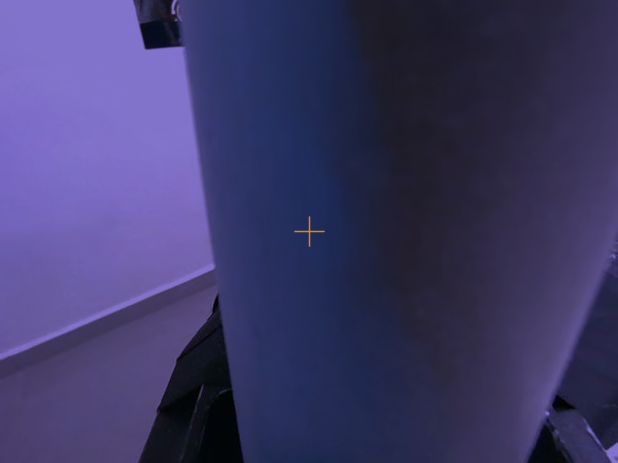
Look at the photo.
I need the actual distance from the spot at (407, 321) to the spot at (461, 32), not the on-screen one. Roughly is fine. 3 cm
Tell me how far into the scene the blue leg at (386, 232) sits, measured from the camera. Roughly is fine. 5 cm
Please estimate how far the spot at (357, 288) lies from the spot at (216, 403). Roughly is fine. 3 cm
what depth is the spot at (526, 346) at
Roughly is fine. 5 cm
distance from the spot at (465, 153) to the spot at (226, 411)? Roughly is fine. 6 cm
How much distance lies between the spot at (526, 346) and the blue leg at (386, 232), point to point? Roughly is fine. 3 cm
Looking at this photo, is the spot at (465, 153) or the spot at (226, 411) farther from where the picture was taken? the spot at (226, 411)
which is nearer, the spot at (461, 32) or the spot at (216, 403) the spot at (461, 32)
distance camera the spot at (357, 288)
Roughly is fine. 5 cm
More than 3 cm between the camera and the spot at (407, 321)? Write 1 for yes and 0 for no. 1
